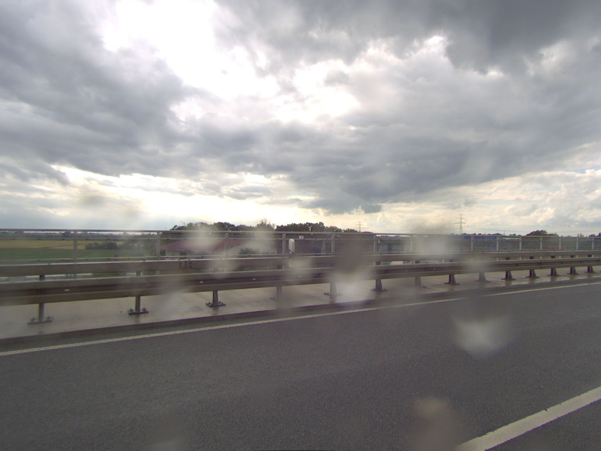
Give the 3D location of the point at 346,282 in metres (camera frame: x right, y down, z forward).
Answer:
(1.18, 1.40, 9.39)

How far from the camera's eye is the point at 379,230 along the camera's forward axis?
13.1m

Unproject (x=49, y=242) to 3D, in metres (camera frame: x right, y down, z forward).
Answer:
(-5.56, 0.35, 8.14)

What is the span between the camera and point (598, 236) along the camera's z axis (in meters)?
21.8

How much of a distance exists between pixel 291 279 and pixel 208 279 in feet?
5.38

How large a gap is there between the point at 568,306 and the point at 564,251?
7.27m

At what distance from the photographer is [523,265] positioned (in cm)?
1143

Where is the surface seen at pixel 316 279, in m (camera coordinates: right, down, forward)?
(0.32, 1.06, 7.58)

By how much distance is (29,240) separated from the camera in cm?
799

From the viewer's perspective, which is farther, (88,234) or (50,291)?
(88,234)

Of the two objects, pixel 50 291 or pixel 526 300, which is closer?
pixel 50 291

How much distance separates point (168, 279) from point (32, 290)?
1.84 meters

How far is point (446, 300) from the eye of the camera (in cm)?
765

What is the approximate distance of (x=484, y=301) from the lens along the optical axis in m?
7.68

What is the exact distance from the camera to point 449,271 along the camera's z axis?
33.6 feet

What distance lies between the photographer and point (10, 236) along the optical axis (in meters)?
7.84

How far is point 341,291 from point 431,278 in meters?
3.63

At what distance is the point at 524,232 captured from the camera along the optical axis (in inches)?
703

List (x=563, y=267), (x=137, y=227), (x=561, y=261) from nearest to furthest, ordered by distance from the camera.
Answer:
(x=137, y=227) → (x=561, y=261) → (x=563, y=267)

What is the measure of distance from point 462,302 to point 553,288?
3.80 metres

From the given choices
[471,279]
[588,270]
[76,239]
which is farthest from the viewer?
[588,270]

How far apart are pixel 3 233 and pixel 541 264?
14.8 metres
